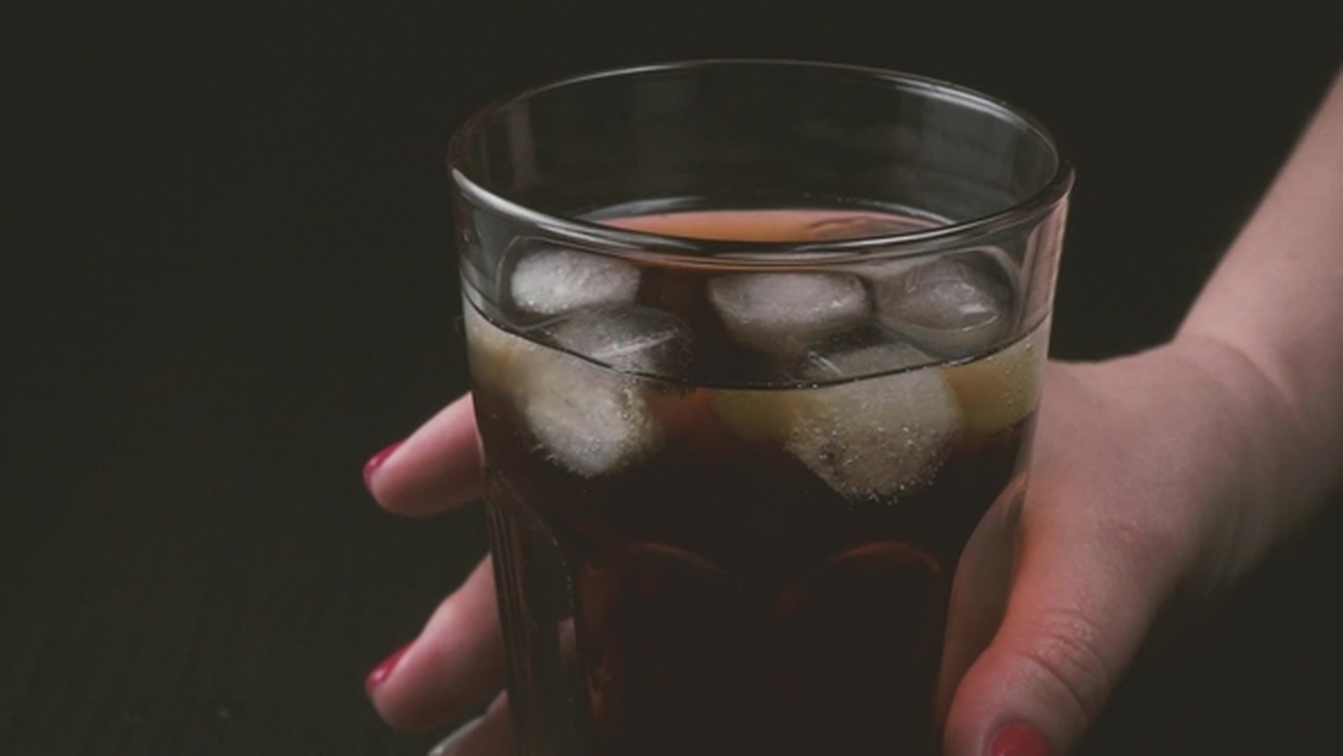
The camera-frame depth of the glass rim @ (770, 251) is 30.7cm.
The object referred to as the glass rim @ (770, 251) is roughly 8.7cm long.
